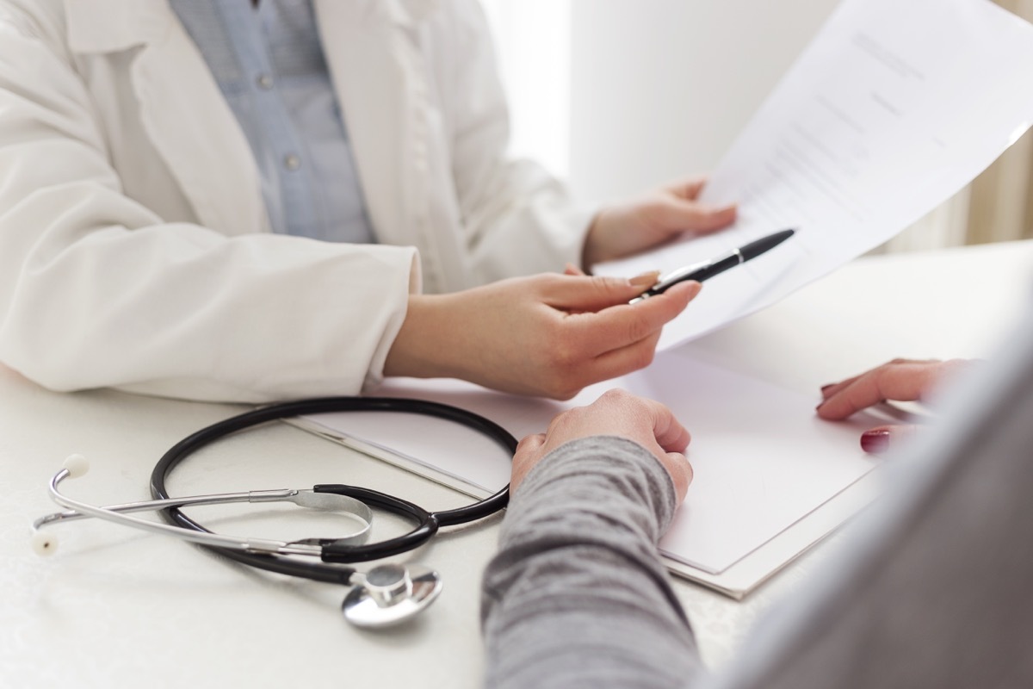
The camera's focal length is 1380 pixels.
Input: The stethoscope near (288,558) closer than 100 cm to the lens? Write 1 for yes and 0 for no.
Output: 1
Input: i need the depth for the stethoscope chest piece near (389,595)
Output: Estimated at 58.7 cm.
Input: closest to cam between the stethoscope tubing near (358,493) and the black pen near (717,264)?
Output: The stethoscope tubing is closer.
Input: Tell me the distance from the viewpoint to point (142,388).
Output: It's about 81.1 cm away.
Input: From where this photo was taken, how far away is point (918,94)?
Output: 84.1 cm.
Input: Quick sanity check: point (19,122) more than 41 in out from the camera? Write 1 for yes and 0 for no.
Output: 0
